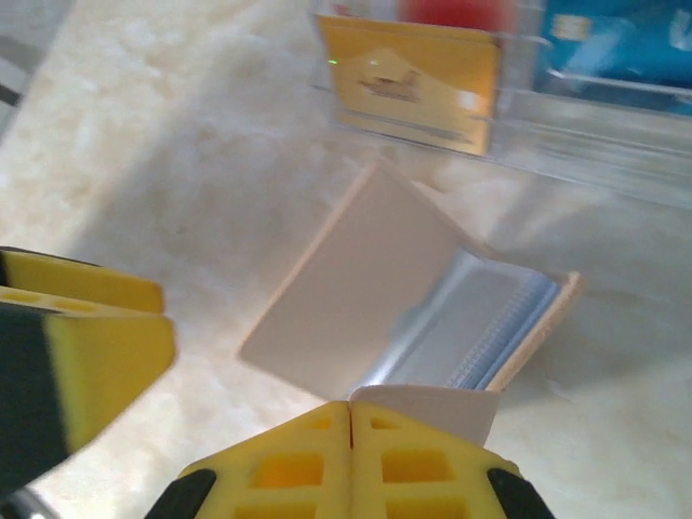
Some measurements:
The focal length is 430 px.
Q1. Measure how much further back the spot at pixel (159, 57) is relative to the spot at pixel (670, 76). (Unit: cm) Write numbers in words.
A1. sixteen centimetres

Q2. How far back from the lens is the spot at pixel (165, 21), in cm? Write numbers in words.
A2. thirty-three centimetres

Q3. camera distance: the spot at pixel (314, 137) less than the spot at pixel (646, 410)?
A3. no

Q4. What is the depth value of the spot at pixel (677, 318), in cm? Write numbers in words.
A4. seventeen centimetres

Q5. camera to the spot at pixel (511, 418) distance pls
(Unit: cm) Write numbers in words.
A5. nineteen centimetres

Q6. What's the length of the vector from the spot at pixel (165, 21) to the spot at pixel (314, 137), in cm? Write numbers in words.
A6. eighteen centimetres

